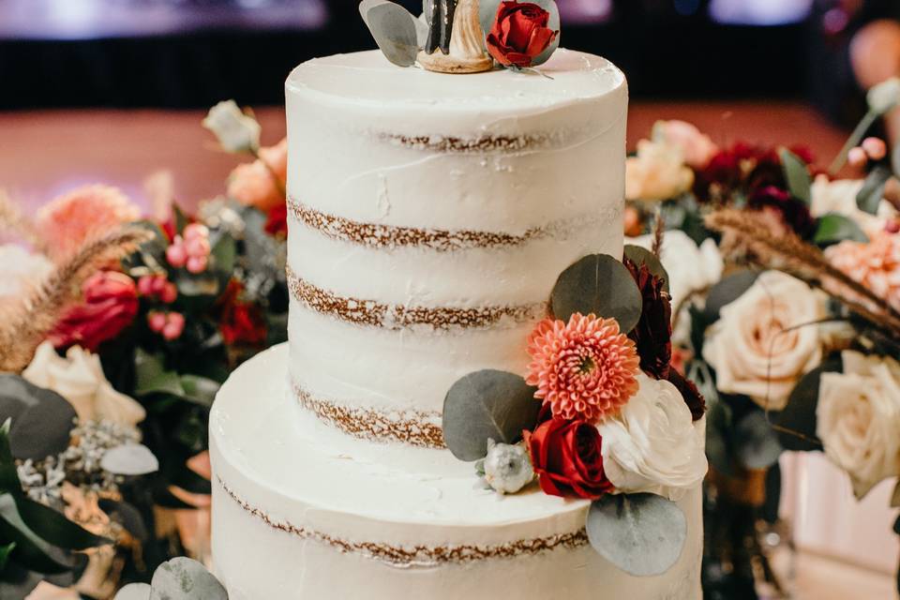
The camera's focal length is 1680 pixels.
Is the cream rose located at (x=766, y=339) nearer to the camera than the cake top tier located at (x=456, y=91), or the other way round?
cake top tier
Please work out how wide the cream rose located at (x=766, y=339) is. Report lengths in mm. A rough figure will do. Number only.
71
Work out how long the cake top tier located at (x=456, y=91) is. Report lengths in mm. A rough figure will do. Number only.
149
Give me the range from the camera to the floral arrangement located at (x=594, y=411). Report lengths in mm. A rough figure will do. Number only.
721
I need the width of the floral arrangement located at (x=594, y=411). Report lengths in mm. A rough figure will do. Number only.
111
